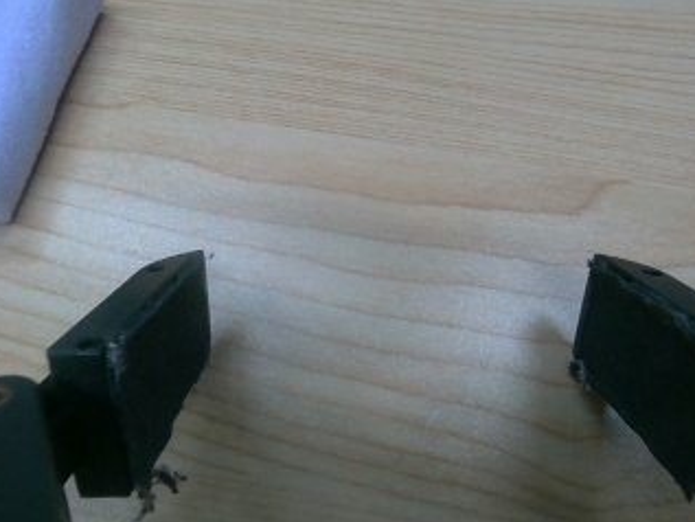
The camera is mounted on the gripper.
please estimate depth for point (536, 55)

14.6 cm.

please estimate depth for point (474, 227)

11.7 cm.

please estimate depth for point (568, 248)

11.3 cm.

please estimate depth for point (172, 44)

14.8 cm.

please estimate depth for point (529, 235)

11.5 cm.

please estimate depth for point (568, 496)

8.9 cm.

